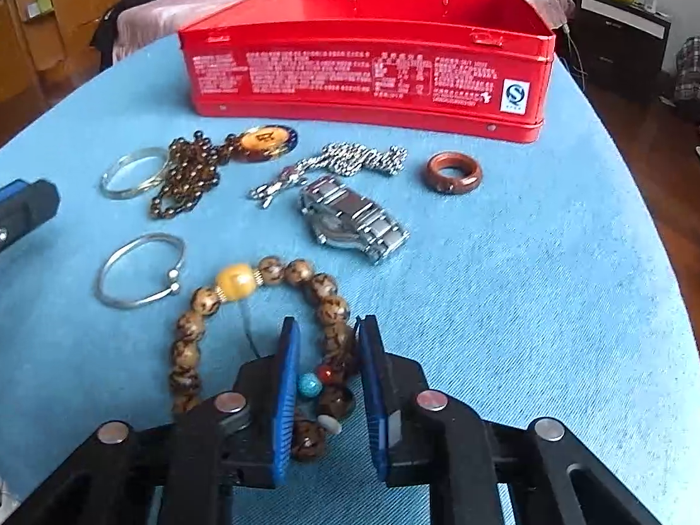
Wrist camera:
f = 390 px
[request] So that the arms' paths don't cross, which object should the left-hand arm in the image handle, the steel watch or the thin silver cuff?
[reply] the thin silver cuff
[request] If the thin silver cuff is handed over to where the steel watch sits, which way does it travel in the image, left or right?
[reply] right
